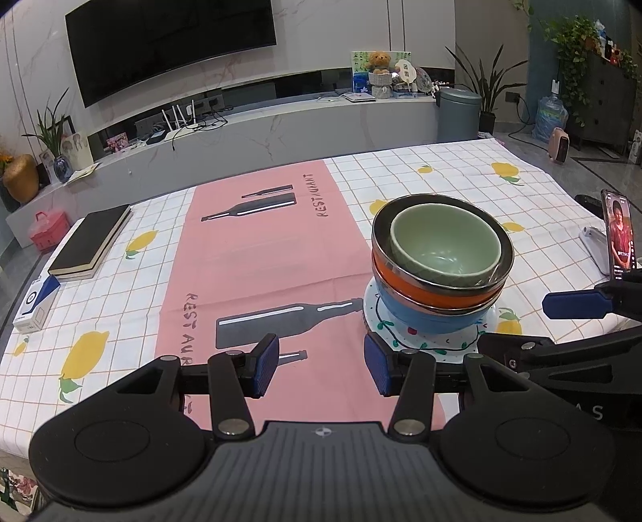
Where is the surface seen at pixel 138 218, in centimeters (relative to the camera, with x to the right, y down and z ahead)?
(-40.5, -11.0, 56.5)

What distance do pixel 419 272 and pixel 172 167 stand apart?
1.677m

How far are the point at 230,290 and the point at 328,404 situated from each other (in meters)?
0.200

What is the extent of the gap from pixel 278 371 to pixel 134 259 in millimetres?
355

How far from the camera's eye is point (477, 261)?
9.78 inches

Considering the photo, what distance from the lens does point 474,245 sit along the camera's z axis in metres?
0.255

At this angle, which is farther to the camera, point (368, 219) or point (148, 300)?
point (368, 219)

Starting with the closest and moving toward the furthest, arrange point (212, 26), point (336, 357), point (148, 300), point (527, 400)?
point (527, 400) < point (336, 357) < point (148, 300) < point (212, 26)

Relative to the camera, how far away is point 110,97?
1284 mm

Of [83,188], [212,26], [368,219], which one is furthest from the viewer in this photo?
[83,188]

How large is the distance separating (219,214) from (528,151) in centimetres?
216.9

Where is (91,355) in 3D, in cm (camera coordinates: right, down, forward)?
(-32.0, 12.1, 31.3)

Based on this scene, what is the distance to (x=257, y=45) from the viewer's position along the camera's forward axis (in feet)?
4.178

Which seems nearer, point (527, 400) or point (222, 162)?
point (527, 400)

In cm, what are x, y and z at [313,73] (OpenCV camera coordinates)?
(-5.4, -120.3, 156.6)

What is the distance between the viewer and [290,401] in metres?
0.267

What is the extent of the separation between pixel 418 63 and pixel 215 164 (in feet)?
4.762

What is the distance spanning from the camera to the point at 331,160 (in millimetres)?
653

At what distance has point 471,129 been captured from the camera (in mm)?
1430

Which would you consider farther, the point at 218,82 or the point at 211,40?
the point at 218,82

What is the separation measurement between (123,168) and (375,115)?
59.19 inches

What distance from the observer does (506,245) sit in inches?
8.93

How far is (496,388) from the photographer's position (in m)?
0.078
